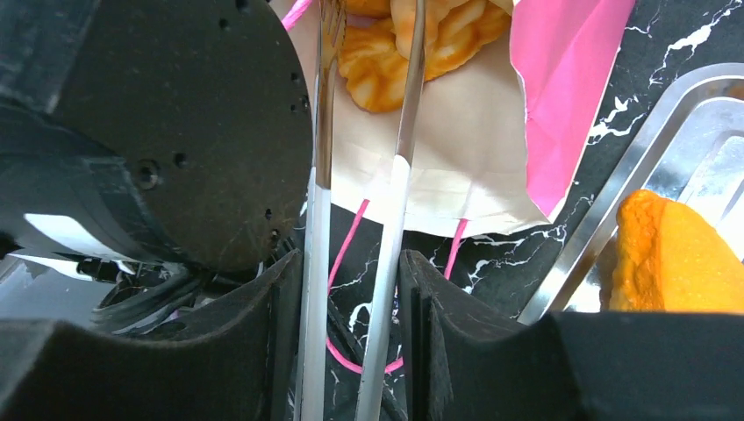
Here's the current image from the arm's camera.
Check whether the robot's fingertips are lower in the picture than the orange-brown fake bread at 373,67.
yes
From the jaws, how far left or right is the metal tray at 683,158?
right 22 cm
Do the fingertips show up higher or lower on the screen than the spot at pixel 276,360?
higher
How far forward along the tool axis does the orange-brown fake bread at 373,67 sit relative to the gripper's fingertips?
~20 cm
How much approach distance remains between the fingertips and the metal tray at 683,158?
~11 cm
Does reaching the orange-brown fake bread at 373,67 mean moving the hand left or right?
right
